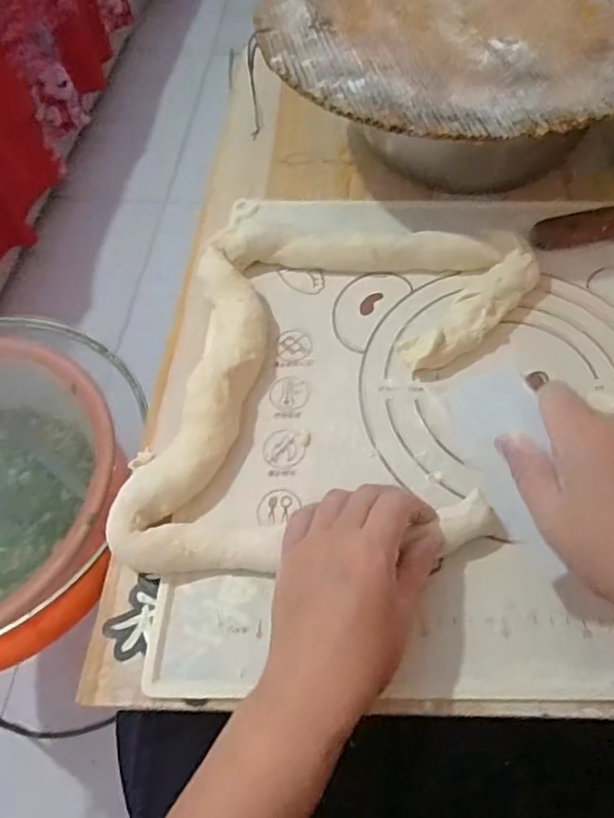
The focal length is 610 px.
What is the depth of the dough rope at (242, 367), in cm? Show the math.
Endpoints: (105, 525), (499, 525)
Real size ≈ 29.3 cm
Apparent size = 499 − 105 = 394 px
Distance from the camera = focal length × real size ÷ apparent size = 610 × 29.3 ÷ 394 = 45.4 cm
